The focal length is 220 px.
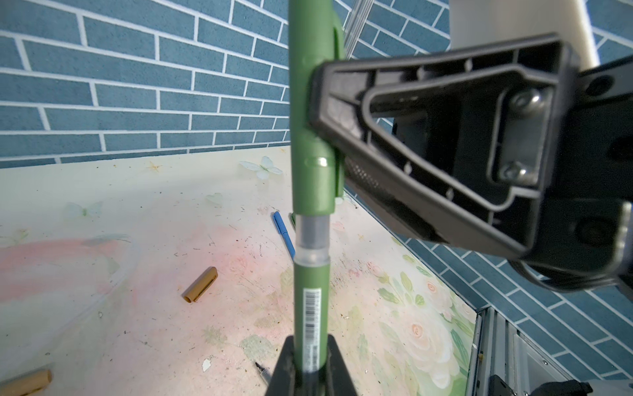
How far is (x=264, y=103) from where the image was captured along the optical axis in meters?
0.591

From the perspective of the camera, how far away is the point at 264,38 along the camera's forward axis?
0.478m

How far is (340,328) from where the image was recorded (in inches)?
14.86

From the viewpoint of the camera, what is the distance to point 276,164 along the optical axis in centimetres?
64.7

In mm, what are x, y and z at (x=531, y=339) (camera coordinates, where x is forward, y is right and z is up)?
(564, 571, -291)

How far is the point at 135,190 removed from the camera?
1.308 feet

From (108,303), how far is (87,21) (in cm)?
35.2

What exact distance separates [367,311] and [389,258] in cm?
18.4

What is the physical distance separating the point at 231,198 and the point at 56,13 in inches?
12.69

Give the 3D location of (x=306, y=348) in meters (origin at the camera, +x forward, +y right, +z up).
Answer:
(0.067, -0.001, -0.037)

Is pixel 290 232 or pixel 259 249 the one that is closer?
pixel 259 249

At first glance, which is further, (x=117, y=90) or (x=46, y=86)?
(x=117, y=90)

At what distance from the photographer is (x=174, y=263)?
1.116 feet

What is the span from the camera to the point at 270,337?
324mm

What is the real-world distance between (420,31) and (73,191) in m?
0.770

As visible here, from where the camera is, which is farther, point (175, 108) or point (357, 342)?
point (175, 108)

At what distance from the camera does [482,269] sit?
23.20 inches
